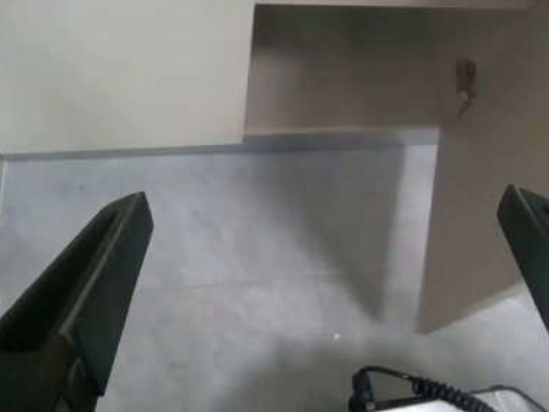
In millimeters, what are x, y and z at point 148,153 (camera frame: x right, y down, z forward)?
(-249, -102, 934)

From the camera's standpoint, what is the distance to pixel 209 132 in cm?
81.4

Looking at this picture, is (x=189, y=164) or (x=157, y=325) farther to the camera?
(x=189, y=164)

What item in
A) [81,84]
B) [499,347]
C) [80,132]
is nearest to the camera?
[81,84]

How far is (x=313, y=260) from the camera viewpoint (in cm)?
89.8

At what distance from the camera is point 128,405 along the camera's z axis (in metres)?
0.76

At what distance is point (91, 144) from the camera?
79.3cm

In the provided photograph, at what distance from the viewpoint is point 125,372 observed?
2.546 ft

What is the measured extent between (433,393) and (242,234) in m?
0.45

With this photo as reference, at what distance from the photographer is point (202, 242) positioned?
2.900 feet

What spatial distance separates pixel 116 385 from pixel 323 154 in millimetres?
590

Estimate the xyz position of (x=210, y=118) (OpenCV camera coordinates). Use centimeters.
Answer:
(-10.5, -14.1, 77.6)

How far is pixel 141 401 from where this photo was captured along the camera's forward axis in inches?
30.03

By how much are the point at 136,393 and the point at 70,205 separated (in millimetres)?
363

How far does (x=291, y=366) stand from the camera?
813mm

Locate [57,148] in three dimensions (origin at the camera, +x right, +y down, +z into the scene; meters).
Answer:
(-0.363, -0.094, 0.793)

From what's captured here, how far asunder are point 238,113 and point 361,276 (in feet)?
1.26

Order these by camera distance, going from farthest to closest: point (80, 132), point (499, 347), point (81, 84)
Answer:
point (499, 347) → point (80, 132) → point (81, 84)

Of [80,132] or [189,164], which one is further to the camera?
[189,164]

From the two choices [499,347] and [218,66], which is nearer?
[218,66]

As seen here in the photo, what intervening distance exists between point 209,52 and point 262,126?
0.681 feet

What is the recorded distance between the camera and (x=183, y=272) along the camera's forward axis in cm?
85.7

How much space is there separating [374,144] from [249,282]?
0.40 metres
